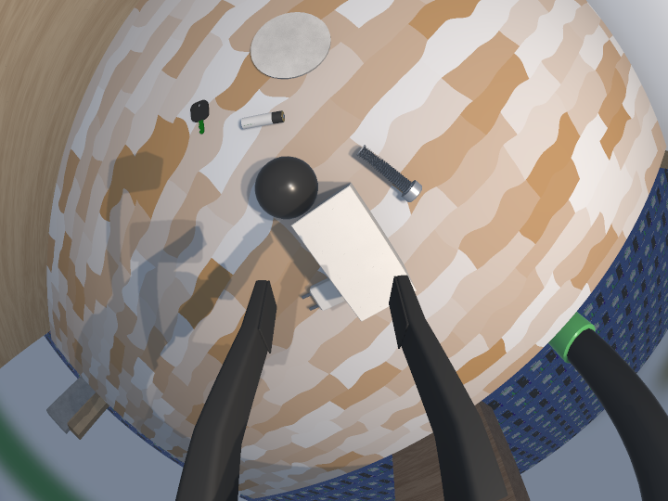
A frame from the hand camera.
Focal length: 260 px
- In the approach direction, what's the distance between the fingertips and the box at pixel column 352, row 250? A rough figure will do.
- ~3 inches
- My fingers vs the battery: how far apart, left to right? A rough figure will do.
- Left by 3 inches
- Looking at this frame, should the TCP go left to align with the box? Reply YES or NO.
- NO
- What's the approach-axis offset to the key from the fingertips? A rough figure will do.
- ~10 inches
